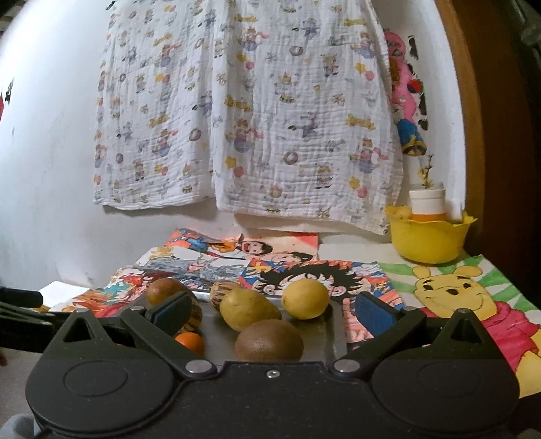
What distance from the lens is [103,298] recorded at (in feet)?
1.217

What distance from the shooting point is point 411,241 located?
45.1cm

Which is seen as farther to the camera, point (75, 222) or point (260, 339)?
point (75, 222)

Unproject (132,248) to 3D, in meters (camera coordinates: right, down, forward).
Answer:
(-0.495, 0.055, 0.787)

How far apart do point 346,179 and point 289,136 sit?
17.1 cm

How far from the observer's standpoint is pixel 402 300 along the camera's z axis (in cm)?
32.7

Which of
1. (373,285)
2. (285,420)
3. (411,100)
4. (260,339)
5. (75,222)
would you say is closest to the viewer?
(285,420)

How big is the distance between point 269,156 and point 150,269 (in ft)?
1.249

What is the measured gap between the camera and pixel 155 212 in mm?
732

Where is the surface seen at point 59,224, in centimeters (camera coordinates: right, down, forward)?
(-100.1, -3.7, 86.7)

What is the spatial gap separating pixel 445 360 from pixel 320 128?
594 mm

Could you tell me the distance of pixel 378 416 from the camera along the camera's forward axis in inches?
1.47

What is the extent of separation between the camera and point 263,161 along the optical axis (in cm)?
60.6

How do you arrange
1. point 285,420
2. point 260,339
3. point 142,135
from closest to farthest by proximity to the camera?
point 285,420 → point 260,339 → point 142,135

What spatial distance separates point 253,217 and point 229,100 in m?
0.311

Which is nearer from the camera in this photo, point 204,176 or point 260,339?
point 260,339

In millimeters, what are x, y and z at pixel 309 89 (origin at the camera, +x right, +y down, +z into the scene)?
(87, -352, 547)

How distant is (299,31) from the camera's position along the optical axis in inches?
19.99

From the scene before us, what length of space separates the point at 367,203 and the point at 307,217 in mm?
152

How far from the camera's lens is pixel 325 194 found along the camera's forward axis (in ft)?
1.969

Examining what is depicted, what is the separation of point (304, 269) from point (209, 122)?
1.496 feet

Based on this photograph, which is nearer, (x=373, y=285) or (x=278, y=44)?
(x=373, y=285)

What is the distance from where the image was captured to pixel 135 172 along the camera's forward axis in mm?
701
